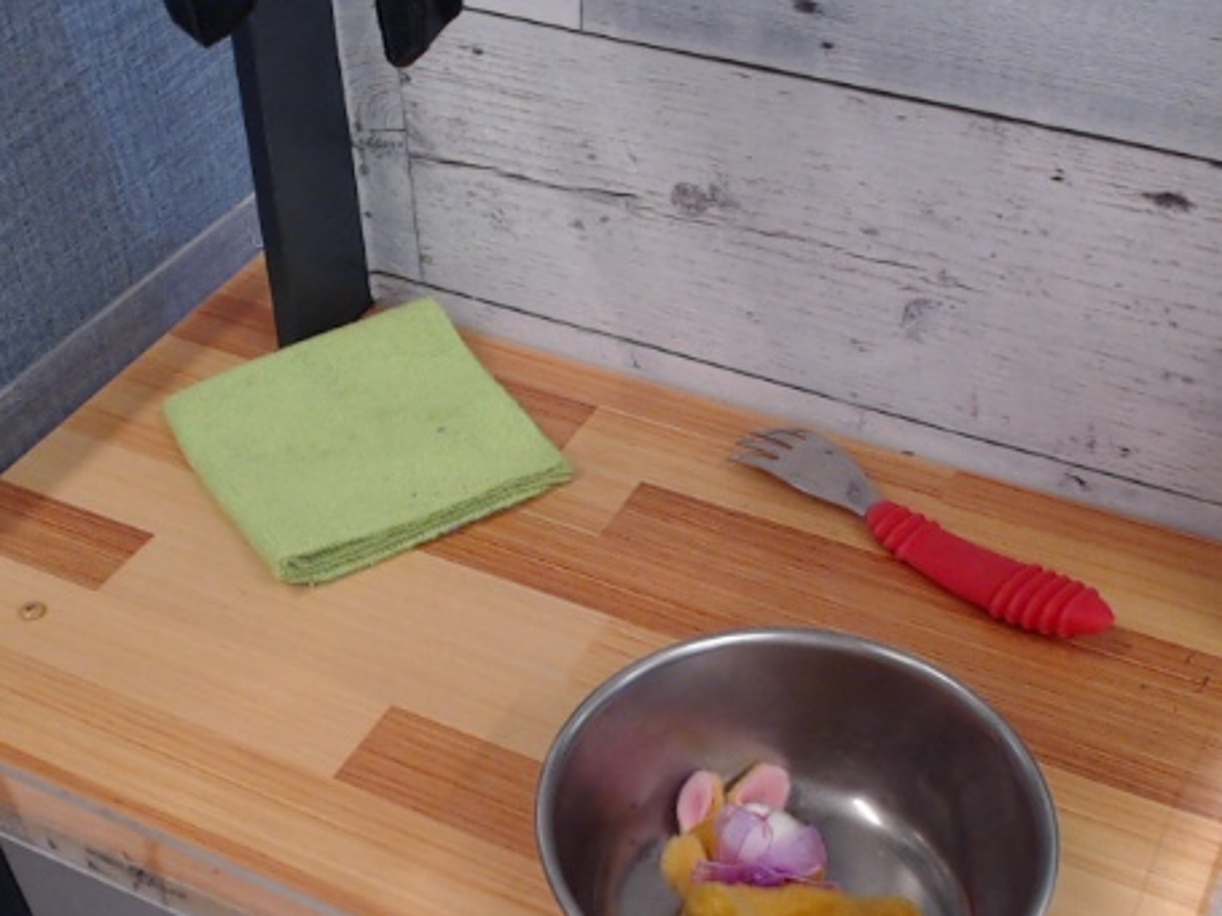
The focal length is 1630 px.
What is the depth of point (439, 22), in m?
0.404
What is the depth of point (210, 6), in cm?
41.1
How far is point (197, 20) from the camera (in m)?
0.406
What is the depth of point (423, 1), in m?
0.381
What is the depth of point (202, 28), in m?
0.409
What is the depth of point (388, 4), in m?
0.382
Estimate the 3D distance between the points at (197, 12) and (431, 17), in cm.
5.9
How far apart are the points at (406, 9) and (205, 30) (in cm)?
6.2
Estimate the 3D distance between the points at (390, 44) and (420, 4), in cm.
1.4
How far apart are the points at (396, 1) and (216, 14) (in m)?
0.060
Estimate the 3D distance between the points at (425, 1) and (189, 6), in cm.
6.5
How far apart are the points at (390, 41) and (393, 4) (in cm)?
1.0
